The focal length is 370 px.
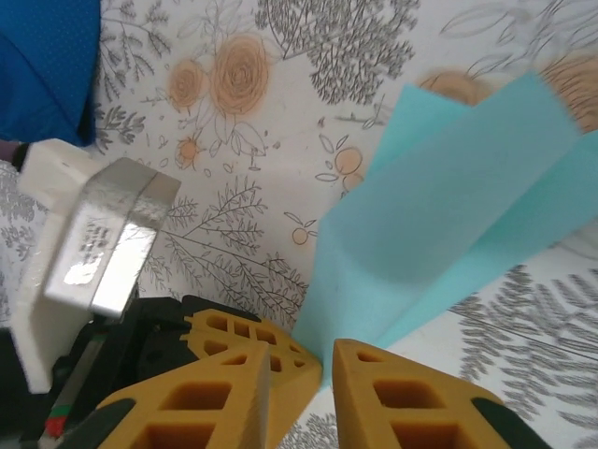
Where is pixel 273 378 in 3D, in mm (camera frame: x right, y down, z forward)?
(-10, 60, 143)

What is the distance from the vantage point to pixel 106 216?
0.347ft

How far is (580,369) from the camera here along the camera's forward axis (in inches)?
4.63

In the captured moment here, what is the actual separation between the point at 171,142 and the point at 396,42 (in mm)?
142

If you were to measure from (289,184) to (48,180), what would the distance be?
96 millimetres

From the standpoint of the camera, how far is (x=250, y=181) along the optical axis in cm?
19.0

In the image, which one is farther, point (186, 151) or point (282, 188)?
point (186, 151)

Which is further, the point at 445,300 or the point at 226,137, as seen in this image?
the point at 226,137

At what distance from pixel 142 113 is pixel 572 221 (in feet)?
0.769

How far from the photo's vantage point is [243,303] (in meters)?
0.199

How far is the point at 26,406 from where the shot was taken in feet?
0.397

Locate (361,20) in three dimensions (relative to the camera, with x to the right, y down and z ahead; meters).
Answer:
(0.025, -0.083, 0.150)

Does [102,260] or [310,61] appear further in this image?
[310,61]

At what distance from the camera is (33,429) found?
0.359ft

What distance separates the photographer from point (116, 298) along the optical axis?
11.0 cm

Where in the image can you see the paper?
(448, 215)

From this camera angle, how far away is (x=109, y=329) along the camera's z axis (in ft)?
0.459

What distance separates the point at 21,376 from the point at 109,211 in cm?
7.3
